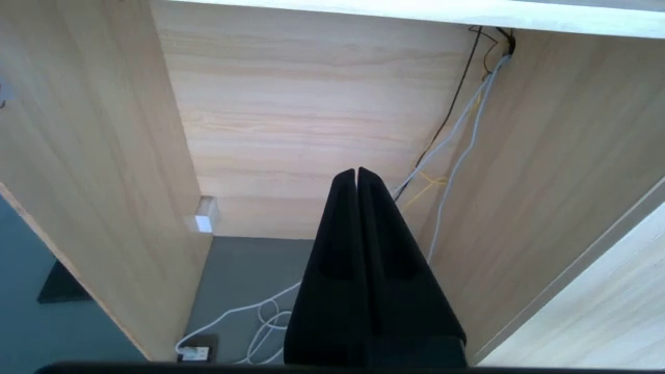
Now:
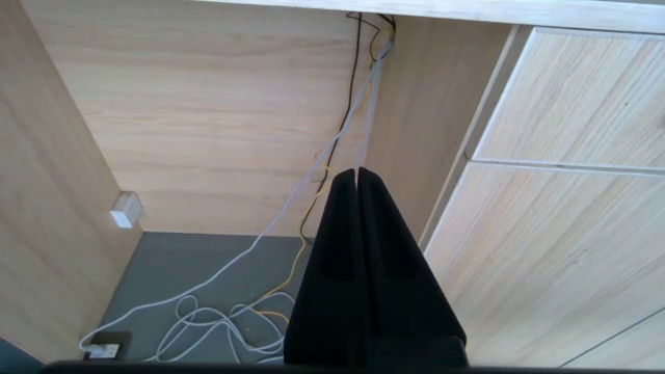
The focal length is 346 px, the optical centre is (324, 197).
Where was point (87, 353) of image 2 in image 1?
[180, 355]
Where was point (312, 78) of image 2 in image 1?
[416, 87]
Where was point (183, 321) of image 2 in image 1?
[267, 325]
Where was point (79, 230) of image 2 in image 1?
[177, 235]
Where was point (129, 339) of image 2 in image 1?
[216, 342]
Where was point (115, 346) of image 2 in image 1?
[205, 349]
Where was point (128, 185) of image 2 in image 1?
[209, 190]
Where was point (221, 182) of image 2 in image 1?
[303, 186]
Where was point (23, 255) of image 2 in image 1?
[145, 260]
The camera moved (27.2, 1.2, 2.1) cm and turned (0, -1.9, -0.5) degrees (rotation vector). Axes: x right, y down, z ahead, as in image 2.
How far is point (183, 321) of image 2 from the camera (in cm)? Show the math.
Match in image 1: (267, 325)
Lens distortion: small
Corrected for the turn = (267, 325) rotated by (0, 1.9, 0.5) degrees = (278, 324)
Parallax in x = 278 − 183 = 95 px
Pixels from centre = 278 − 324 = -46 px
Depth = (focal length × move right − pixels from centre × move ahead) ÷ parallax = (346 × 27.2 − (-46) × 2.1) ÷ 95 = (9411.2 − (-96.6)) ÷ 95 = 9507.8 ÷ 95 = 100.1 cm
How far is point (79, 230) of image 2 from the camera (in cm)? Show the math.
Match in image 1: (177, 235)
Lens distortion: small
Corrected for the turn = (177, 235) rotated by (0, 1.9, 0.5) degrees = (190, 233)
Parallax in x = 190 − 79 = 111 px
Pixels from centre = 190 − 324 = -134 px
Depth = (focal length × move right − pixels from centre × move ahead) ÷ parallax = (346 × 27.2 − (-134) × 2.1) ÷ 111 = (9411.2 − (-281.4)) ÷ 111 = 9692.6 ÷ 111 = 87.3 cm
